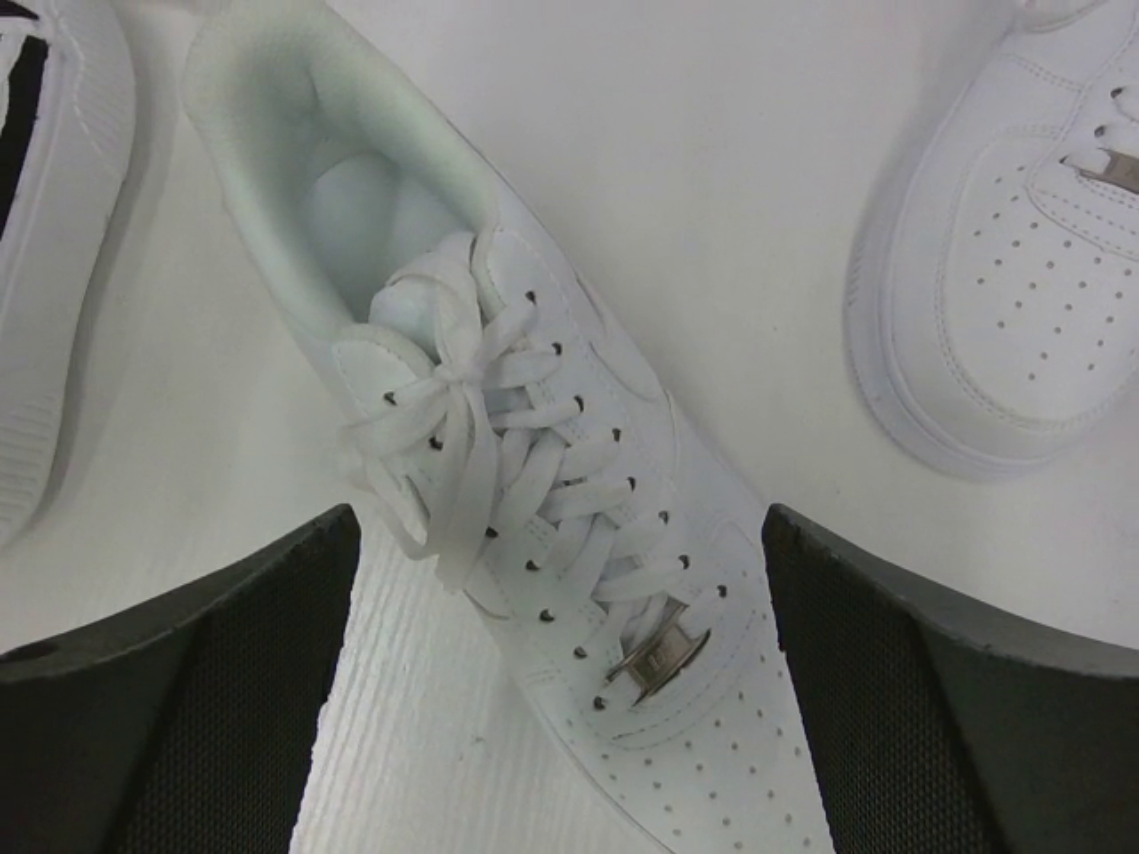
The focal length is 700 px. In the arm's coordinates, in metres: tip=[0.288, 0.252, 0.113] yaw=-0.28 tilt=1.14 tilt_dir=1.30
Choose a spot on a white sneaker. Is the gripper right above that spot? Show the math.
White sneaker: at (516, 426)
Where the gripper would land: (558, 534)
Gap right in the image ≈ -0.010 m
Gap up in the image ≈ 0.023 m
Image right, in the arm's axes = (cos(yaw), sin(yaw)) = (cos(-0.28), sin(-0.28)) = (0.961, -0.276)
Image up, in the arm's axes = (-sin(yaw), cos(yaw)) = (0.276, 0.961)
Move = gap right × image right + gap up × image up = -0.010 × (0.961, -0.276) + 0.023 × (0.276, 0.961) = (-0.003, 0.025) m
Goal = tip + move = (0.288, 0.252) + (-0.003, 0.025) = (0.285, 0.277) m
Length of the move = √((-0.003)² + 0.025²) = 0.025 m
Lined up (within 0.02 m)? 0.025 ≥ 0.02, so no
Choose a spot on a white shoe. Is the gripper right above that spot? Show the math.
White shoe: at (64, 61)
Where the gripper would land: (558, 534)
Gap right in the image ≈ -0.183 m
Gap up in the image ≈ 0.179 m
Image right, in the arm's axes = (cos(yaw), sin(yaw)) = (cos(-0.28), sin(-0.28)) = (0.961, -0.276)
Image up, in the arm's axes = (-sin(yaw), cos(yaw)) = (0.276, 0.961)
Move = gap right × image right + gap up × image up = -0.183 × (0.961, -0.276) + 0.179 × (0.276, 0.961) = (-0.126, 0.223) m
Goal = tip + move = (0.288, 0.252) + (-0.126, 0.223) = (0.162, 0.475) m
Length of the move = √((-0.126)² + 0.223²) = 0.256 m
Lined up (within 0.02 m)? 0.256 ≥ 0.02, so no
